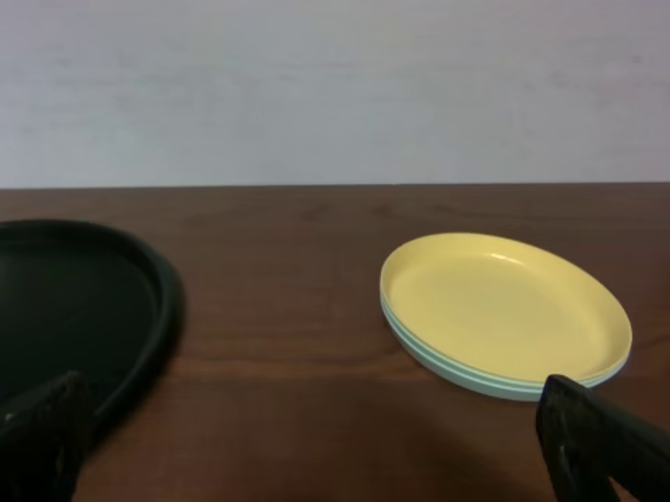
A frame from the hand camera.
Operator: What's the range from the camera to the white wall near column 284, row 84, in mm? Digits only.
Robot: 546
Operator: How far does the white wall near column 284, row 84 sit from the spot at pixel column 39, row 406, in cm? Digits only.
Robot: 52.5
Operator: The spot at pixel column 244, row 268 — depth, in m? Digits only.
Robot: 0.443
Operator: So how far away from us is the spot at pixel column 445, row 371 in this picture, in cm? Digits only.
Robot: 31.2
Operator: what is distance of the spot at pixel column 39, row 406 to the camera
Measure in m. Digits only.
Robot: 0.074
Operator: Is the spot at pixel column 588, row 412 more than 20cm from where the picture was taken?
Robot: nope
